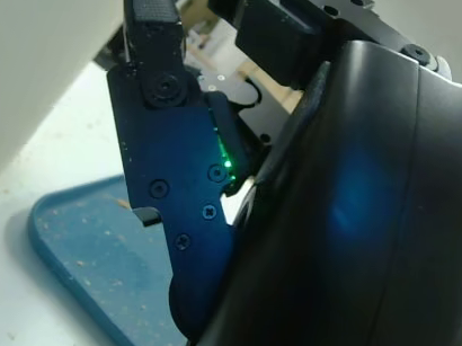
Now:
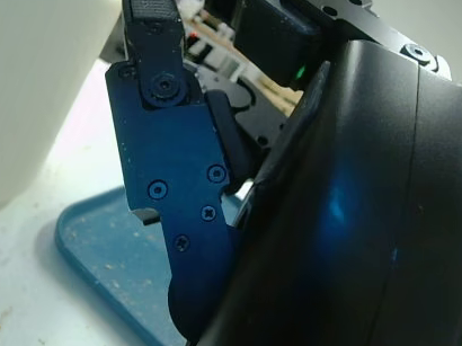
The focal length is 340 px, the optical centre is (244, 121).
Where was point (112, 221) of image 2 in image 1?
[83, 216]
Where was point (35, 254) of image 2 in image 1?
[4, 243]
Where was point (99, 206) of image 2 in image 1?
[72, 200]
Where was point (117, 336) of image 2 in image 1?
[87, 336]
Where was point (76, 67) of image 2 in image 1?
[80, 53]
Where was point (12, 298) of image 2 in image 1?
out of view
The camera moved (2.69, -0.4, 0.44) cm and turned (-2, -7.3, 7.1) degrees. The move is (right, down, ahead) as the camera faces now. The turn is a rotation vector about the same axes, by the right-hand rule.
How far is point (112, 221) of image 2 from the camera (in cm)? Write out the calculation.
Match in image 1: (83, 216)
Lens distortion: small
With the camera's turn undone = (83, 216) rotated by (2, 7.3, -7.1) degrees = (146, 215)
Shift in x = 146 − 112 = 34 px
Pixels from centre = 146 − 244 = -98 px
Depth = (focal length × move right − pixels from centre × move ahead) ÷ shift = (340 × 2.69 − (-98) × 0.44) ÷ 34 = (914.6 − (-43.12)) ÷ 34 = 957.72 ÷ 34 = 28.2 cm
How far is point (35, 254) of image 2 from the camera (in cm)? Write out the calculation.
Match in image 1: (4, 243)
Lens distortion: small
With the camera's turn undone = (4, 243) rotated by (2, 7.3, -7.1) degrees = (80, 245)
Shift in x = 80 − 35 = 45 px
Pixels from centre = 80 − 244 = -164 px
Depth = (focal length × move right − pixels from centre × move ahead) ÷ shift = (340 × 2.69 − (-164) × 0.44) ÷ 45 = (914.6 − (-72.16)) ÷ 45 = 986.76 ÷ 45 = 21.9 cm
